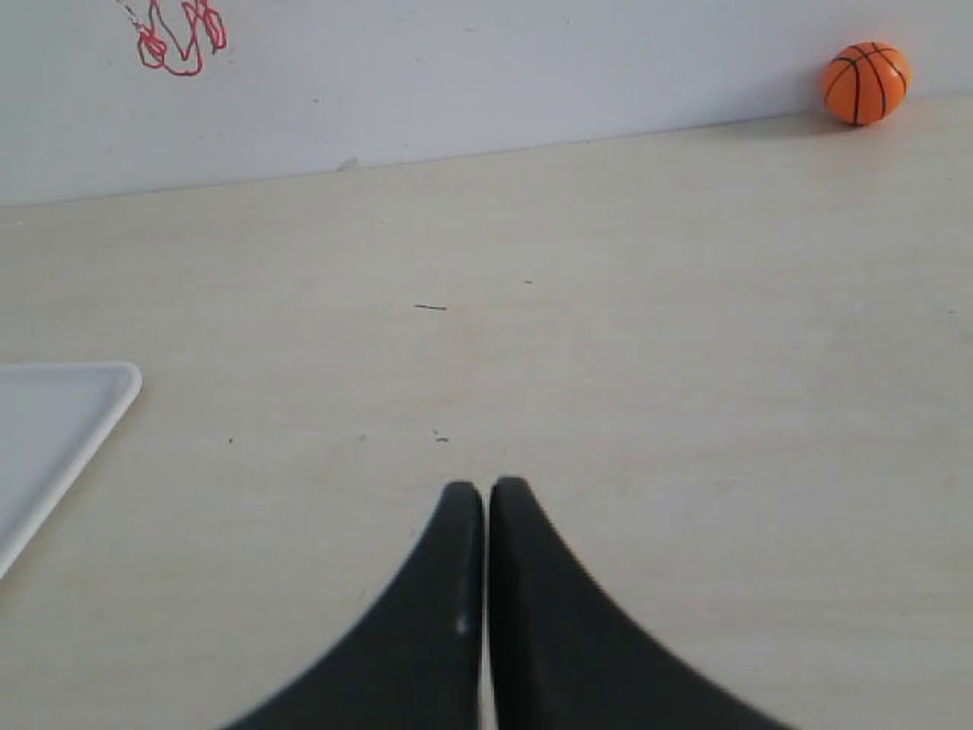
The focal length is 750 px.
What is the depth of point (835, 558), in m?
0.286
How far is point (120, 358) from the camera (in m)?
0.480
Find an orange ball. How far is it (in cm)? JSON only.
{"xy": [865, 81], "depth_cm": 57.8}
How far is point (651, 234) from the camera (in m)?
0.508
